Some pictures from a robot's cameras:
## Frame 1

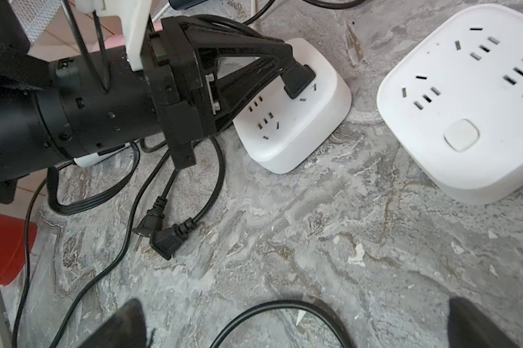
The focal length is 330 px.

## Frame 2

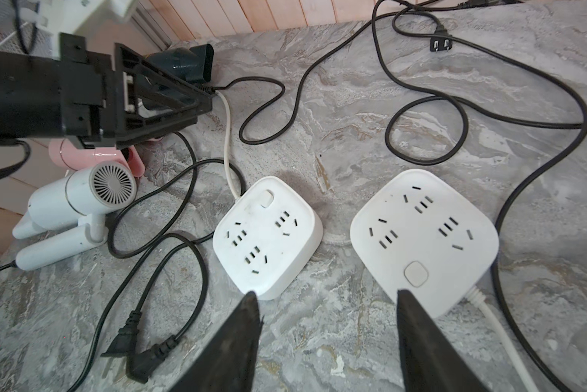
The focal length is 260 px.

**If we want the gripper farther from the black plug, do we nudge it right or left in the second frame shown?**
right

